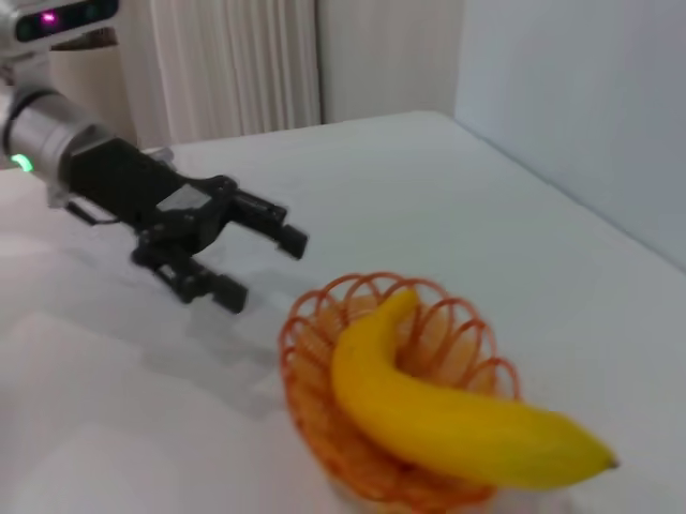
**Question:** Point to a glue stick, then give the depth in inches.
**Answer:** I don't see a glue stick.

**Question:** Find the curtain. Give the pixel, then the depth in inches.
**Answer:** [226, 64], 51.4 in

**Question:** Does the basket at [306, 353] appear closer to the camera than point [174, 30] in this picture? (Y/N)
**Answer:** Y.

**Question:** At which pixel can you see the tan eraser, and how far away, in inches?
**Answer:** I don't see any tan eraser in this image.

